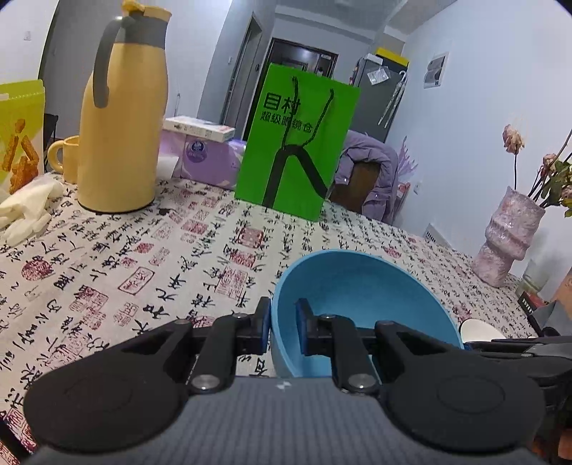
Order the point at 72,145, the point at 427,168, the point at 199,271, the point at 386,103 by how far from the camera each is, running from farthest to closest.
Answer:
1. the point at 386,103
2. the point at 427,168
3. the point at 72,145
4. the point at 199,271

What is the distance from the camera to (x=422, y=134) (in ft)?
6.30

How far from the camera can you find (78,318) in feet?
0.61

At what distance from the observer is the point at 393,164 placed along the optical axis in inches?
45.19

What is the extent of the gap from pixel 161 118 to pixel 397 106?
3.07 metres

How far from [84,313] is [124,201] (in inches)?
8.28

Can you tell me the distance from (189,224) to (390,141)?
2.88 metres

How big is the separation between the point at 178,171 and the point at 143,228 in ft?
0.77

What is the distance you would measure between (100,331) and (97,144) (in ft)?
0.85

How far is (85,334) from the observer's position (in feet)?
0.58

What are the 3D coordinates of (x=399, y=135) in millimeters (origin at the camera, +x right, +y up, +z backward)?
(1194, 1065, -2451)

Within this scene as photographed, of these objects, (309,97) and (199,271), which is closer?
(199,271)

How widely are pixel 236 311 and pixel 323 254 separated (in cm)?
12.2

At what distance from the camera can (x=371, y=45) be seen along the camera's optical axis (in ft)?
11.08

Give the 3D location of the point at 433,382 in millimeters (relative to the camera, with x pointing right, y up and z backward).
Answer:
(38, -36, -52)

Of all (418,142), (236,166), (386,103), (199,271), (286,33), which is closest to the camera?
(199,271)

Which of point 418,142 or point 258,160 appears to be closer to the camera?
point 258,160

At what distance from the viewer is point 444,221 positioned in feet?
4.61

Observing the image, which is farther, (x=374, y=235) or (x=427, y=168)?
(x=427, y=168)

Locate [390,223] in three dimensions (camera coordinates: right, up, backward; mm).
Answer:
(524, 75, -1258)

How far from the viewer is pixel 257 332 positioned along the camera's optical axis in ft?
0.33

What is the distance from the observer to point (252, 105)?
14.676 ft

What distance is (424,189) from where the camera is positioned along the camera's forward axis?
5.707 feet
